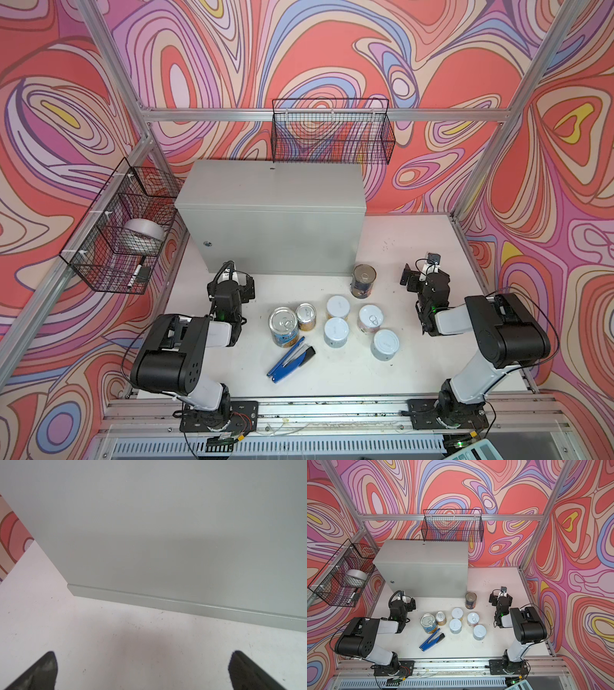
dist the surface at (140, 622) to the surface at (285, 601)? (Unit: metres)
Approximately 0.127 m
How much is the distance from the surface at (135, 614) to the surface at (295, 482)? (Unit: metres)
Approximately 0.161 m
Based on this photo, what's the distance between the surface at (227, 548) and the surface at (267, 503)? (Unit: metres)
Approximately 0.033 m
